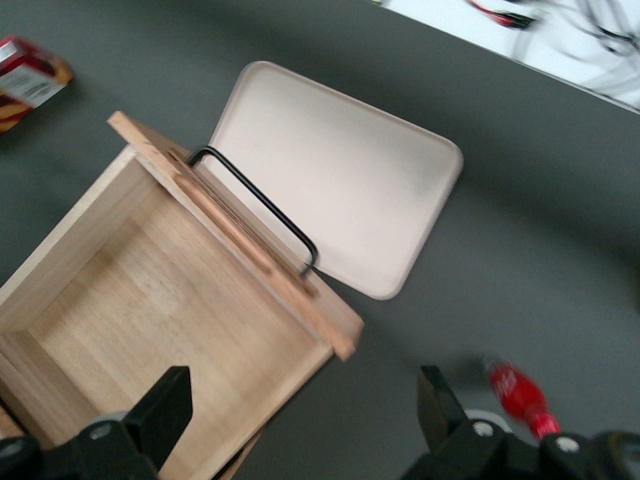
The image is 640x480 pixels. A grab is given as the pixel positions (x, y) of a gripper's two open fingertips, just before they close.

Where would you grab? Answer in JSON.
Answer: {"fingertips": [[262, 211], [277, 196]]}

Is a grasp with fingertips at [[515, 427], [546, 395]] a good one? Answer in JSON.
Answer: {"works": true}

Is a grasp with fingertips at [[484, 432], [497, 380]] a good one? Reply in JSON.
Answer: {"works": false, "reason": "misses"}

